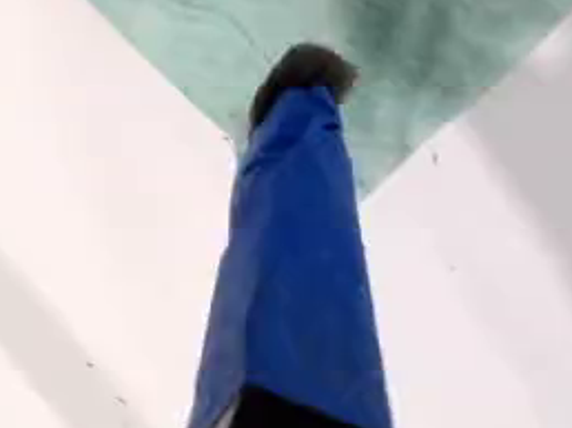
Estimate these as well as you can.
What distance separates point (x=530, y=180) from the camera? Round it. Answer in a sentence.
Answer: The camera is separated from point (x=530, y=180) by 22 cm.
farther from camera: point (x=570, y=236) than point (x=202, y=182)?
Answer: no
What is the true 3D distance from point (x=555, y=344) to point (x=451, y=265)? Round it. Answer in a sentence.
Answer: From point (x=555, y=344) to point (x=451, y=265) it is 3 cm.
